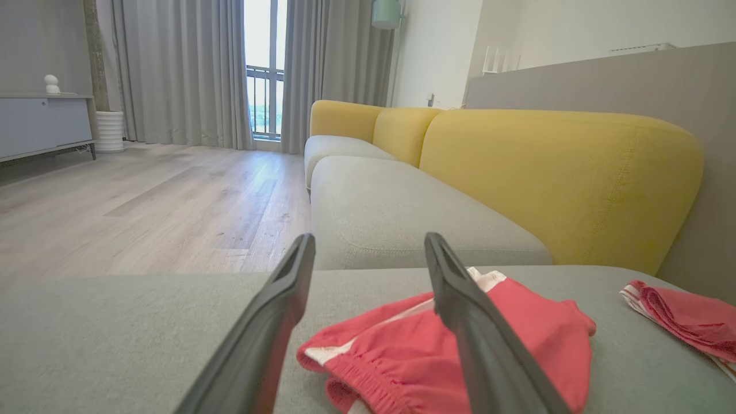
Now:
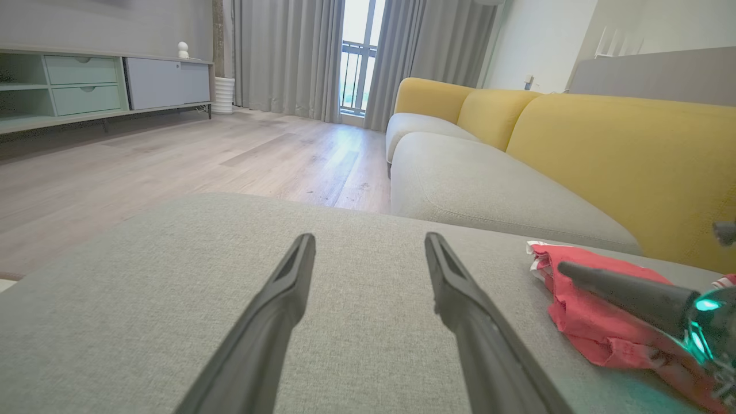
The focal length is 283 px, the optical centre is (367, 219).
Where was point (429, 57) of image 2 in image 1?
[338, 78]
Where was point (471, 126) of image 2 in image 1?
[385, 145]
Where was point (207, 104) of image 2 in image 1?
[89, 144]
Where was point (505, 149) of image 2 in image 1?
[418, 166]
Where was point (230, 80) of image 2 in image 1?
[117, 114]
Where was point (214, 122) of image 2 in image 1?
[99, 163]
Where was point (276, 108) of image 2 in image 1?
[179, 140]
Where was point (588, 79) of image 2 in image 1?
[481, 94]
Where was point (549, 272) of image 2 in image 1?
hidden
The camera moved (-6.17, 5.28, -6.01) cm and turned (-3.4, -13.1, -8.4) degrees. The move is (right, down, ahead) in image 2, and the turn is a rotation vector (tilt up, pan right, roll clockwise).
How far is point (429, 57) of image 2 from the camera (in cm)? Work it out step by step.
Same point in image 1: (338, 78)
Lens distortion: small
Corrected for the turn = (338, 78) rotated by (3.4, 13.1, 8.4) degrees = (426, 57)
Parallax in x = 426 − 429 = -3 px, too small to triangulate
Depth ≈ 325.0 cm
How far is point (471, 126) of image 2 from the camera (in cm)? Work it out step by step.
Same point in image 1: (385, 145)
Lens distortion: small
Corrected for the turn = (385, 145) rotated by (3.4, 13.1, 8.4) degrees = (466, 131)
Parallax in x = 466 − 471 = -5 px, too small to triangulate
Depth ≈ 219.0 cm
